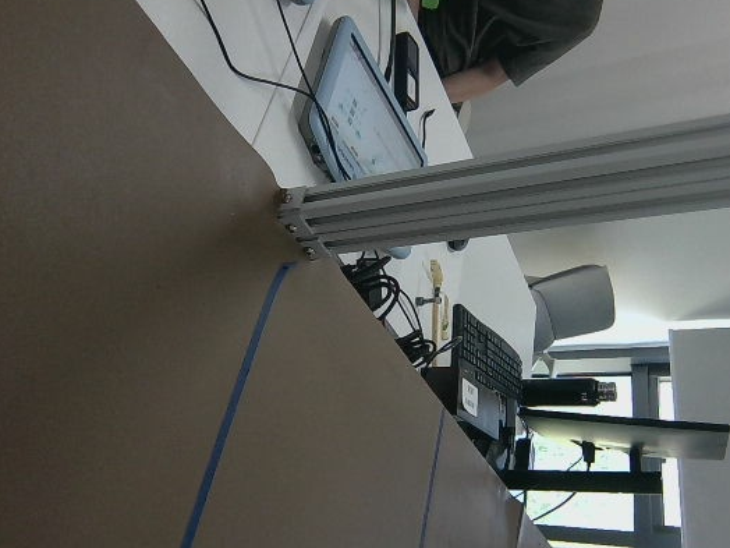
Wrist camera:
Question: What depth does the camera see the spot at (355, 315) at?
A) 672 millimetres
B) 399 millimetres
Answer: A

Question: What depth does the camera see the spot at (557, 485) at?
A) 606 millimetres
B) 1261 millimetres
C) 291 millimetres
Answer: B

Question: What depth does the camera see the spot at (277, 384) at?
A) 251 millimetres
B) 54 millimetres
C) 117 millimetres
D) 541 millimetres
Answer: D

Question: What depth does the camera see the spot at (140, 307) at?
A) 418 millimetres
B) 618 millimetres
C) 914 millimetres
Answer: A

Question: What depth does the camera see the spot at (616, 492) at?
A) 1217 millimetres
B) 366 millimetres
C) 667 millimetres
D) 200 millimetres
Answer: A

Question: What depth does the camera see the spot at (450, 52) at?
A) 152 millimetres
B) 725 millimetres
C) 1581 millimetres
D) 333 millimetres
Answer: C

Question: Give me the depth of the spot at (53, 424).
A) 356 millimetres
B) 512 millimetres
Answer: A

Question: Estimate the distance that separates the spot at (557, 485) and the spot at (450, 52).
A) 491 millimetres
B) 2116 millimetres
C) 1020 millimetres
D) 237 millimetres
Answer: C

